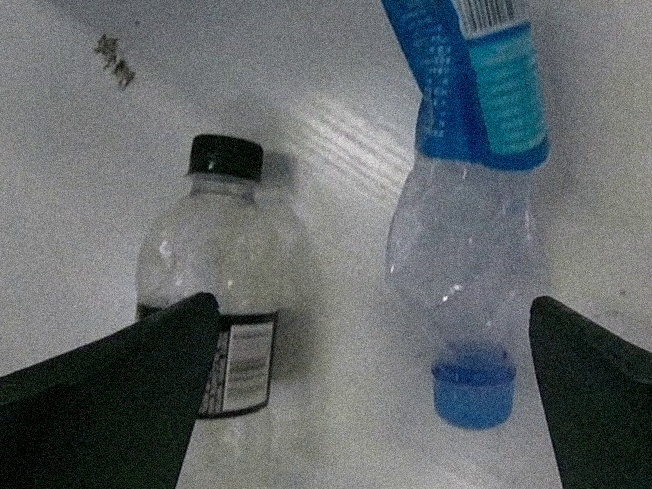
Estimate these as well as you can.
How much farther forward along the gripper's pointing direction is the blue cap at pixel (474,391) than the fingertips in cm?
0.7
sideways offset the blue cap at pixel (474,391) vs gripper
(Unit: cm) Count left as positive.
-3.7
